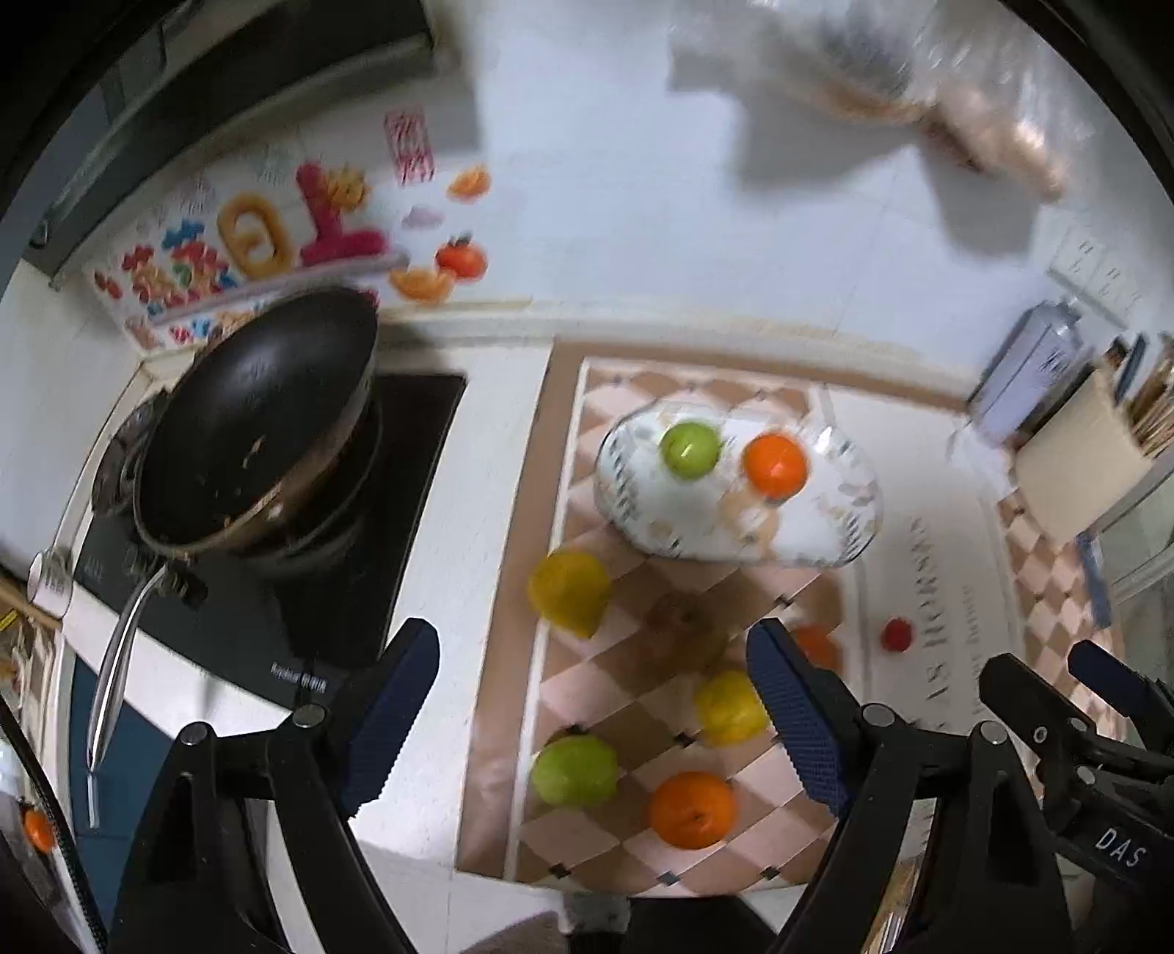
- If a level laser beam moves downward across the image from its top, which of the yellow lemon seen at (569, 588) or the black wok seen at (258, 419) does it cross first?
- The black wok
- Would pulling the black wok toward the yellow lemon mean dragging it to the left in the image?
- No
- Would pushing the black wok to the right, as seen from the camera, move it toward the yellow lemon?
- Yes
